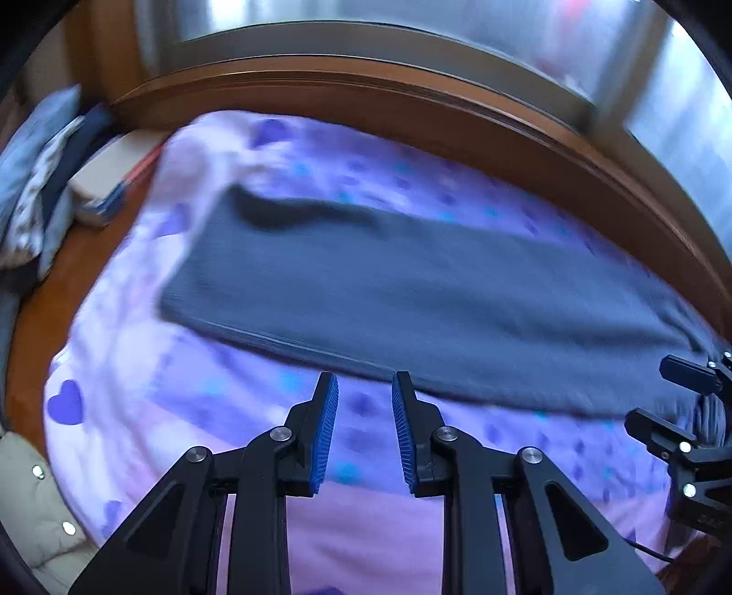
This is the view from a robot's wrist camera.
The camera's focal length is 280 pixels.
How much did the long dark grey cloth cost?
Can't tell from the photo
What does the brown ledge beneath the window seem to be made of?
Wood
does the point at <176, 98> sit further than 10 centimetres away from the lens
Yes
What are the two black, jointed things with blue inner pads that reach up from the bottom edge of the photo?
Gripper fingers
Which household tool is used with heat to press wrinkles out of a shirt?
An iron
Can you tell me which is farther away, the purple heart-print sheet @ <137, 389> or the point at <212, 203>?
The point at <212, 203>
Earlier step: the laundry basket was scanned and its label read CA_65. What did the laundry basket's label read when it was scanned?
CA_65
